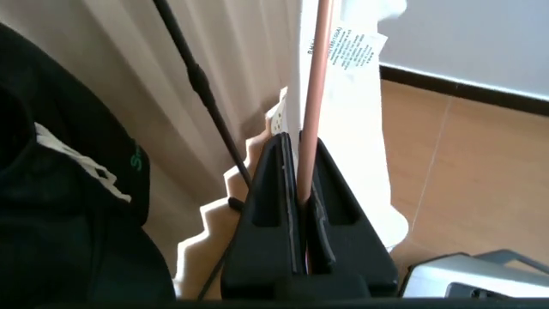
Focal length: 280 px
What is the depth value of point (439, 179)?
a: 171.8 cm
b: 115.6 cm
=> b
How far does point (418, 250) lie from the point of view of this shot?
a: 224.2 cm
b: 102.3 cm
c: 46.7 cm
d: 491.4 cm
=> b
How far does the camera sit from point (523, 232)?
a: 97.8 cm
b: 56.7 cm
=> a
how about point (457, 188), is it farther than 200 cm from the camera
a: Yes
b: No
=> b
Estimate how far from the lens point (477, 162) is.
a: 181.2 cm
b: 74.2 cm
c: 116.0 cm
=> c
please estimate depth for point (457, 220)
a: 207.0 cm
b: 74.7 cm
c: 147.3 cm
d: 104.9 cm
=> d
Compute the norm of the vector from point (477, 162) to point (439, 179).
a: 17.8 cm
b: 9.8 cm
=> a
